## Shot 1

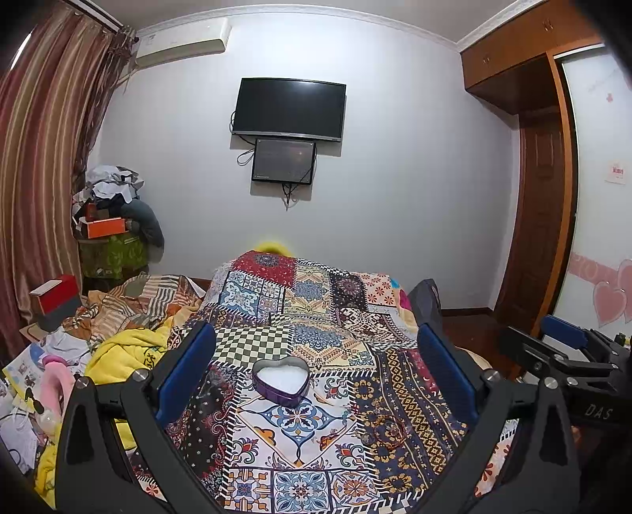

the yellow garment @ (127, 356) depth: 40 centimetres.
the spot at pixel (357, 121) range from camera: 149 centimetres.
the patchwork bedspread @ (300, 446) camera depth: 26 centimetres.
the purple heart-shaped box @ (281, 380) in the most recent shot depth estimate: 37 centimetres.
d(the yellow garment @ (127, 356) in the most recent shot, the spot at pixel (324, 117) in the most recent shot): 161 centimetres.
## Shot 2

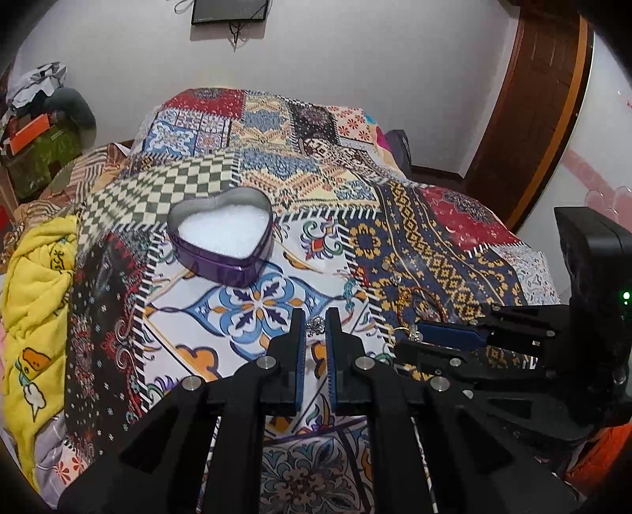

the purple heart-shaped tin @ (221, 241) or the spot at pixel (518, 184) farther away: The spot at pixel (518, 184).
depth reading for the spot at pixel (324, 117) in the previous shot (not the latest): 141 centimetres.
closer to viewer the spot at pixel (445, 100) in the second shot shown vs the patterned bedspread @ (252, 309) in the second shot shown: The patterned bedspread @ (252, 309) in the second shot shown.
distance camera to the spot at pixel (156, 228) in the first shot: 148 centimetres.
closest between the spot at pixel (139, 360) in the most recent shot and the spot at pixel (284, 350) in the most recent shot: The spot at pixel (284, 350) in the most recent shot.
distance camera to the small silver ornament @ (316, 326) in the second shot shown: 18 centimetres.
